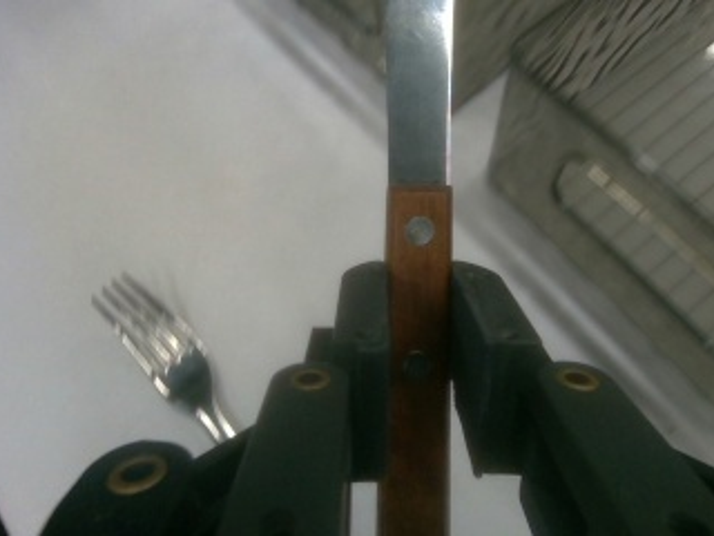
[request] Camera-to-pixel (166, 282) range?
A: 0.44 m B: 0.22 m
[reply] B: 0.22 m
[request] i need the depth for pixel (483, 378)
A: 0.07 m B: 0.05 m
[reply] A: 0.07 m
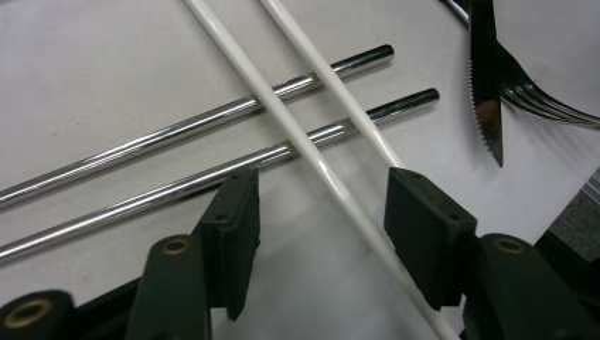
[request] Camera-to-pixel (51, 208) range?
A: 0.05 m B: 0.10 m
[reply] B: 0.10 m
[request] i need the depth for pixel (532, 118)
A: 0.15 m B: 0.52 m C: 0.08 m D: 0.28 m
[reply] A: 0.15 m
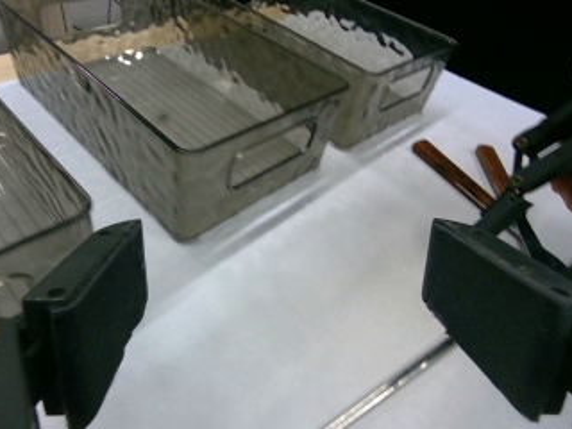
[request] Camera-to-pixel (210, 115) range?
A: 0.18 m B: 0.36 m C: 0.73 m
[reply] B: 0.36 m
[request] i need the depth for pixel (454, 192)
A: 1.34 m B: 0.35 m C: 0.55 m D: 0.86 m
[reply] B: 0.35 m
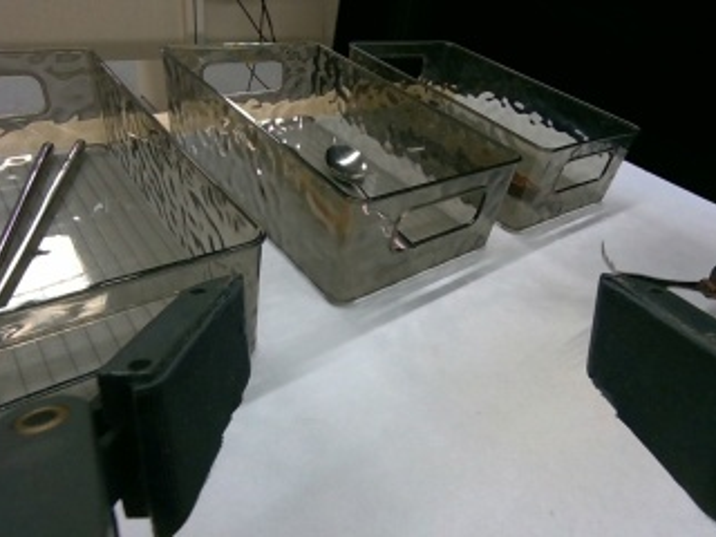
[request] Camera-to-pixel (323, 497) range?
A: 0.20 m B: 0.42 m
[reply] A: 0.20 m
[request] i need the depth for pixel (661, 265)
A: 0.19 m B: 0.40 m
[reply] B: 0.40 m
